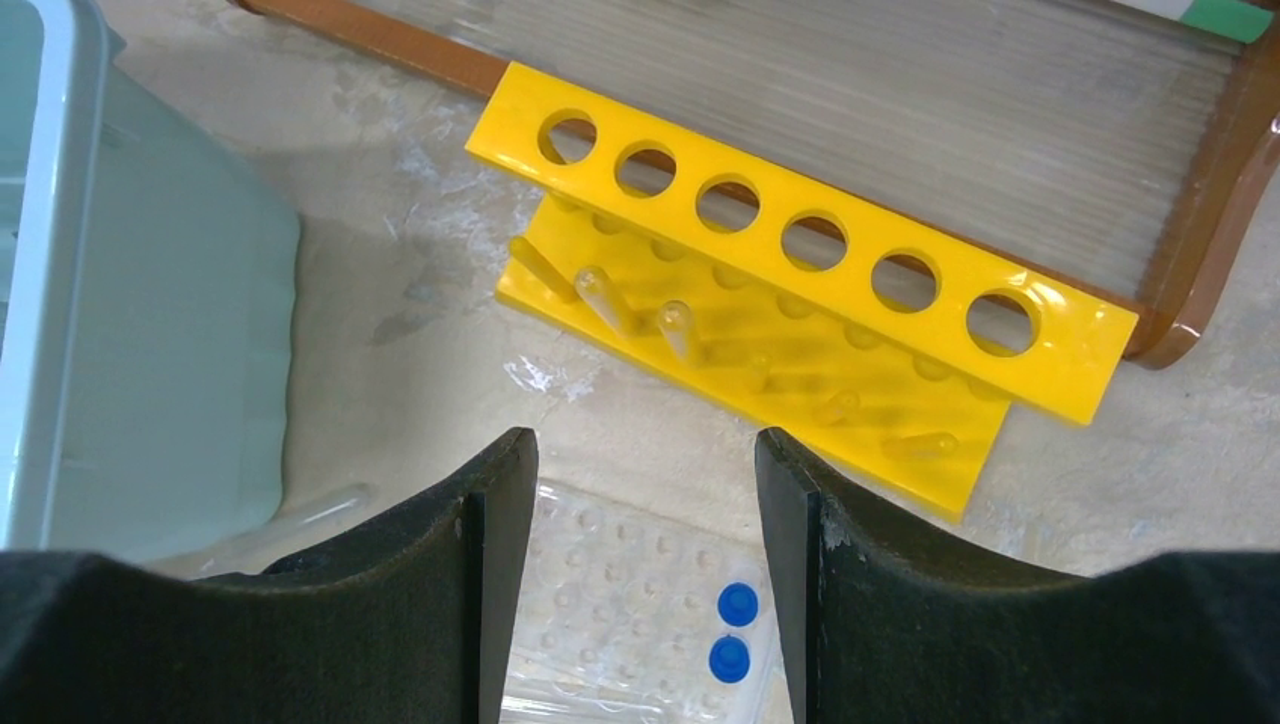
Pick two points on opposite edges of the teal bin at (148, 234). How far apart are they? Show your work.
Actual span ≈ 16.8 cm
Edge pixels: (149, 95), (149, 558)
Span in the image = 558 − 95 = 463 px
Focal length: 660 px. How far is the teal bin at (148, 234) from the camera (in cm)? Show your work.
Depth = focal length × actual span / span in the image = 660 × 16.8 / 463 = 23.9 cm
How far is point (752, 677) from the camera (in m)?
0.280
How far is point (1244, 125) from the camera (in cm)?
25.8
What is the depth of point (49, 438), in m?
0.187
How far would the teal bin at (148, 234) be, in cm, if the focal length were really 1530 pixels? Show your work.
Depth = focal length × actual span / span in the image = 1530 × 16.8 / 463 = 55.5 cm
